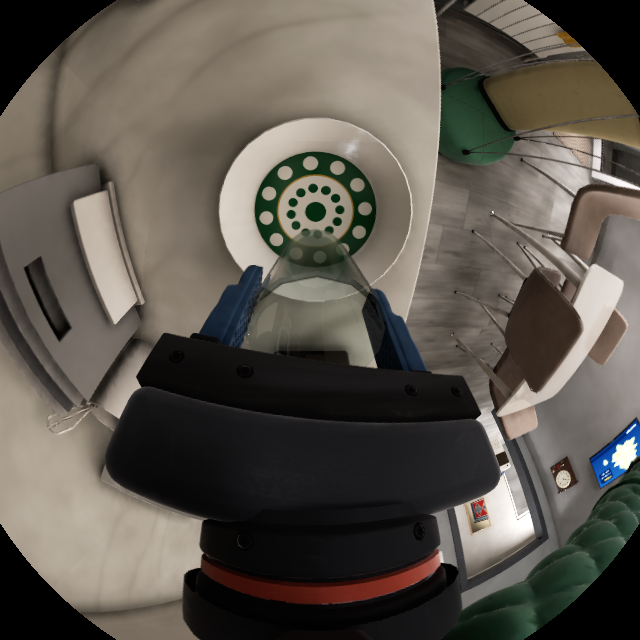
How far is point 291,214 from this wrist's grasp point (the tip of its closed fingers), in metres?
0.126

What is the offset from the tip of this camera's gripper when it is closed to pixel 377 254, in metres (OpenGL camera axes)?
(0.068, 0.054, -0.095)

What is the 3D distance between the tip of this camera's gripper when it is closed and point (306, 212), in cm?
12.5

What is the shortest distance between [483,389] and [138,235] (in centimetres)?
300.8

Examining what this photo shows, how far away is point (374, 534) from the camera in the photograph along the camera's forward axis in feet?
0.083

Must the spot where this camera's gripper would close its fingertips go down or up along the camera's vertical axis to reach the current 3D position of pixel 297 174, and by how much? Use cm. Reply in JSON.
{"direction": "up", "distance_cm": 13.1}

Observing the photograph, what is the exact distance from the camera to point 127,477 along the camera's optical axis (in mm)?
27

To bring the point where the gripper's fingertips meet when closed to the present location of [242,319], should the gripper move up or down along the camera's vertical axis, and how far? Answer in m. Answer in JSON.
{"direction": "down", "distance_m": 0.020}

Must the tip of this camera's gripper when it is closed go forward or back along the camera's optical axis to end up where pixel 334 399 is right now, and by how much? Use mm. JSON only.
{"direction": "back", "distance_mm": 93}

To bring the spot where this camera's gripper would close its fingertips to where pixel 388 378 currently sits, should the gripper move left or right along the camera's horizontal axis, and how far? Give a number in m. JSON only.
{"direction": "right", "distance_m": 0.025}

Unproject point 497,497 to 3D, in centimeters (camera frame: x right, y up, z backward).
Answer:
(355.1, -355.1, -256.5)

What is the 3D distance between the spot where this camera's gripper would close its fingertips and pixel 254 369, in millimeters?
99

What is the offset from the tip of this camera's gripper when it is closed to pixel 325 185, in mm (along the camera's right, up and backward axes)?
(9, 121, -60)

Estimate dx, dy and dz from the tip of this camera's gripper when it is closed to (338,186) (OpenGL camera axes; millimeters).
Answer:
(23, 121, -61)

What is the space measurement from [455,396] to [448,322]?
5.504ft

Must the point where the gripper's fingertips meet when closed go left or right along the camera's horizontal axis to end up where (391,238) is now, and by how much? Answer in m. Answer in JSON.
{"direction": "right", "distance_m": 0.082}

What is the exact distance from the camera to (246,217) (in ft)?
0.735

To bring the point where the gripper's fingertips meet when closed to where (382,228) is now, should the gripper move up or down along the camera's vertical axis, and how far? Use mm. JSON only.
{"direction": "up", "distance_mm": 82}

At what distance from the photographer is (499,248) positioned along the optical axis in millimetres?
1132

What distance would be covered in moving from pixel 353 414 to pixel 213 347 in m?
0.044
